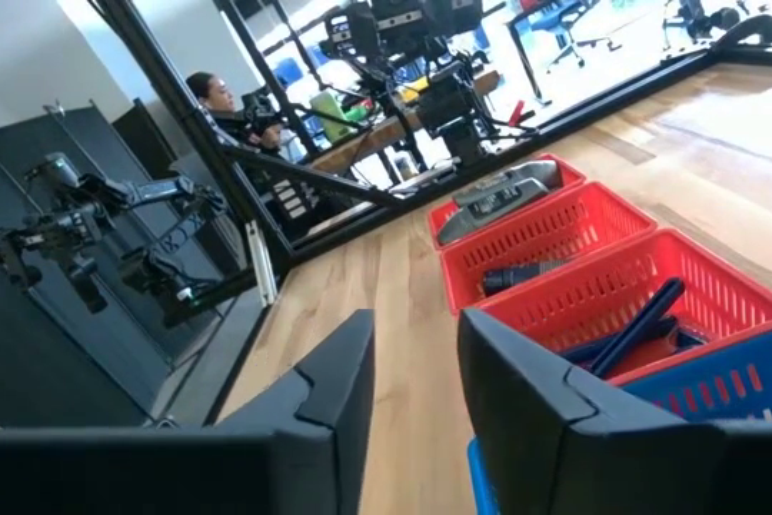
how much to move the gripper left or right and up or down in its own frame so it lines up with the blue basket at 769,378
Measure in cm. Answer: Move 16.6 centimetres right and 6.9 centimetres down.
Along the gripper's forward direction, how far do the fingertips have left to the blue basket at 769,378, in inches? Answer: Around 3.2 inches forward.
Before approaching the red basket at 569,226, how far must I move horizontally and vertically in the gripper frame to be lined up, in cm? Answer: Move 15.7 centimetres right and 6.5 centimetres down.
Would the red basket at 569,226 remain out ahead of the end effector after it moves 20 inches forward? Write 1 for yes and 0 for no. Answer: 0
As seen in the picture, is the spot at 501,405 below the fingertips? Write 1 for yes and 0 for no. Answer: 1.
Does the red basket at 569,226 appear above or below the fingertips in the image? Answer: In the image, the red basket at 569,226 is above the fingertips.
